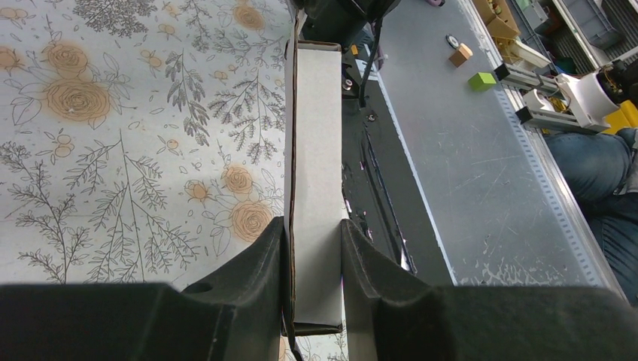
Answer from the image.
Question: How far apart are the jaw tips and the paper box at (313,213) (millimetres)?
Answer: 14 mm

